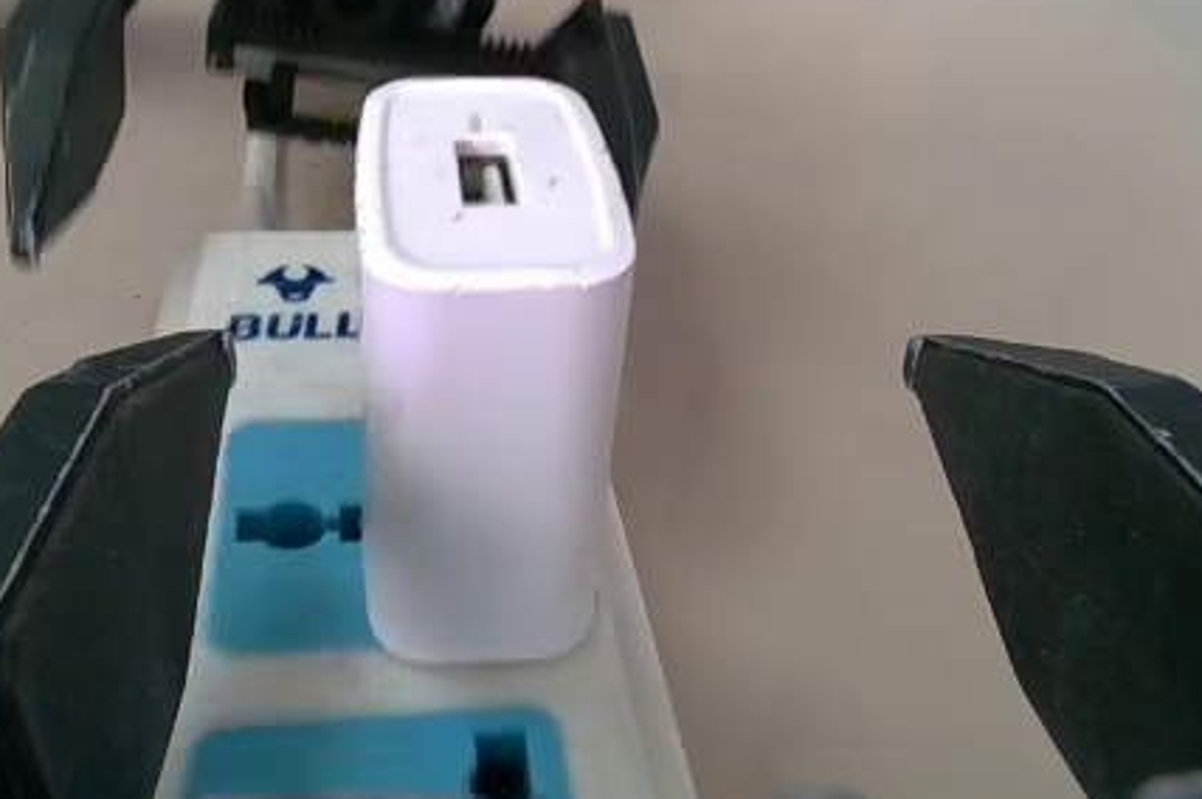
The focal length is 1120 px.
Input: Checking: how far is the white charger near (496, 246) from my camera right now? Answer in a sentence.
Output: The camera depth at the white charger near (496, 246) is 9.2 centimeters.
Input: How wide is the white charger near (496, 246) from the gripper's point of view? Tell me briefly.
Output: Width-wise, the white charger near (496, 246) comes in at 2.2 centimeters.
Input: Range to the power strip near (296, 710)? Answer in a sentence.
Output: The power strip near (296, 710) lies at roughly 11.1 centimeters from the camera.
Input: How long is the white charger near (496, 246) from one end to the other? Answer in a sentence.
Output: In real life, the white charger near (496, 246) is about 6.0 centimeters long.
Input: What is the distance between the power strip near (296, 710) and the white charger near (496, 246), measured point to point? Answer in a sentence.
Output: The segment joining the power strip near (296, 710) and the white charger near (496, 246) has a length of 5.4 centimeters.
